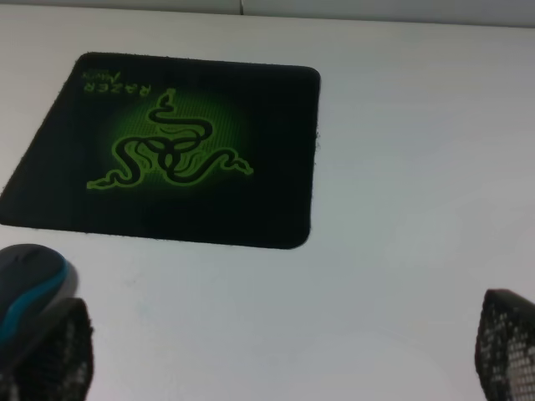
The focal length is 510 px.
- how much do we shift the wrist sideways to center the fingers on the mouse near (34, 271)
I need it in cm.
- 17.0 cm left
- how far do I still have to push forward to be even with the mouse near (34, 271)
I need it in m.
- about 0.239 m
